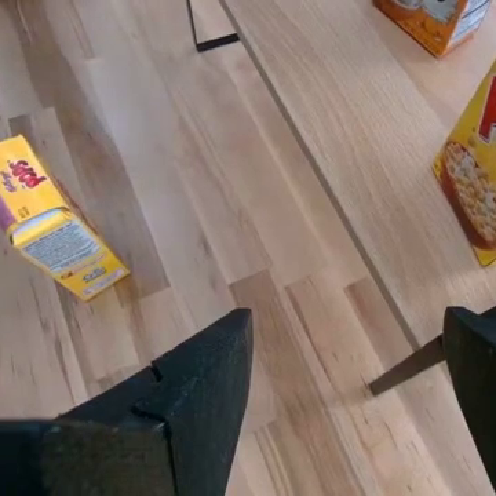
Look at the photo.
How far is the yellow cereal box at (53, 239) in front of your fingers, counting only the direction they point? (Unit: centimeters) approx. 16.8 centimetres
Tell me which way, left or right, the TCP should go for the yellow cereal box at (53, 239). left
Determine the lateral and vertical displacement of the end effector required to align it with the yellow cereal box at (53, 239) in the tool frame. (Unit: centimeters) 17.4 centimetres to the left, then 3.7 centimetres down
